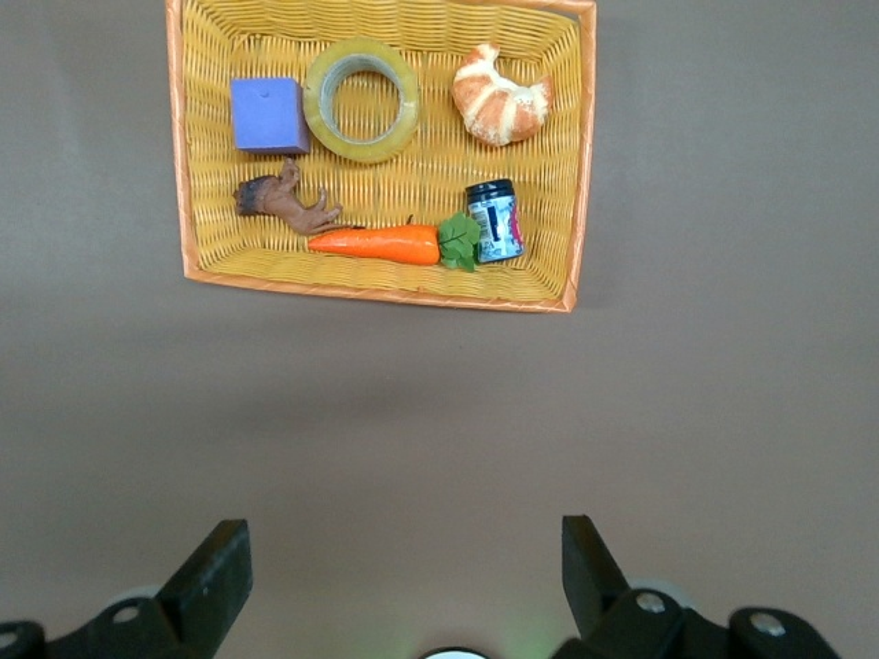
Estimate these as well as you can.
Which of left or right would make the claim 'the croissant isn't on the gripper's ___' a lie, judging by the camera view?
[A] right
[B] left

A

Nudging the croissant sideways with fingers on its right side in the camera's view: toward the gripper or away from the gripper?
[A] toward the gripper
[B] away from the gripper

A

